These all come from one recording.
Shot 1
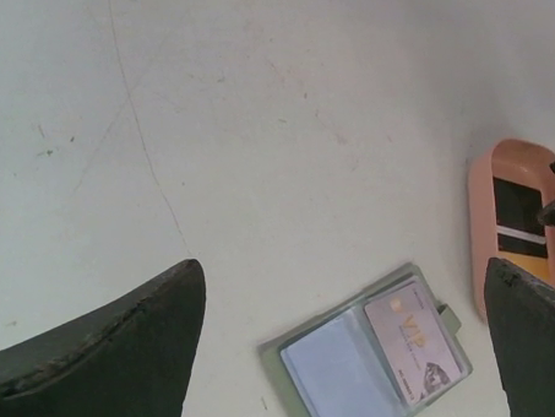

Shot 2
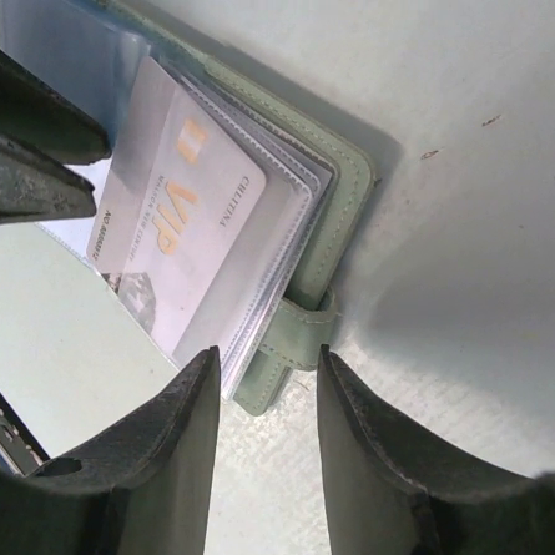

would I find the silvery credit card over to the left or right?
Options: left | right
left
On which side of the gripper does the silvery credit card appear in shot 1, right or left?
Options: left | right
right
